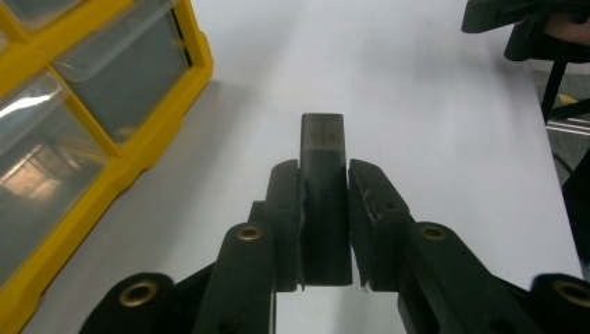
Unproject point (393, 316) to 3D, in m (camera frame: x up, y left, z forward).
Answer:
(-0.092, -0.060, 0.185)

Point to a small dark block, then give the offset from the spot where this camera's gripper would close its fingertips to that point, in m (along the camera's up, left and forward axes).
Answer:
(323, 202), offset (-0.003, 0.001, -0.020)

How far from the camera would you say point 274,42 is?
36.4 cm

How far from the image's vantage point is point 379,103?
11.74 inches

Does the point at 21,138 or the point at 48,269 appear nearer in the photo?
the point at 21,138

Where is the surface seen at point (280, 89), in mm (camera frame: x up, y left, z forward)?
(80, 16, 313)

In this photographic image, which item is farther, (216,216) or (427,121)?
(427,121)

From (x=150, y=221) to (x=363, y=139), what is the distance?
18.7 centimetres

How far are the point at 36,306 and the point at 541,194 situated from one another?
1.193 ft

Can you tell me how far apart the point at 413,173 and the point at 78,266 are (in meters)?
0.257

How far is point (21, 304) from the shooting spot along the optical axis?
0.575ft

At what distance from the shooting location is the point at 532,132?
26.9 centimetres

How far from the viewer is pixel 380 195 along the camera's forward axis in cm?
8.1

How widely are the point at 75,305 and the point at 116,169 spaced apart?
0.306ft

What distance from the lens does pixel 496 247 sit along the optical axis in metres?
0.209

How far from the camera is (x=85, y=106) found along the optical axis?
0.647 ft

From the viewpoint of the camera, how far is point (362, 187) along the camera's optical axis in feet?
0.280

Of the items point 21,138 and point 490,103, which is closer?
point 21,138
